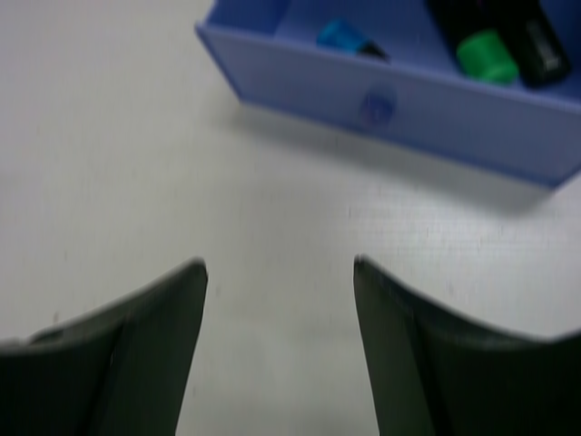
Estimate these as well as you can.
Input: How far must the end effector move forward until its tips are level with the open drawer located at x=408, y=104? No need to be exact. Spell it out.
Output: Nine centimetres.
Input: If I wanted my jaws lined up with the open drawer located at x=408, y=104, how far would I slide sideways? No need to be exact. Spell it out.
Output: Right: seven centimetres.
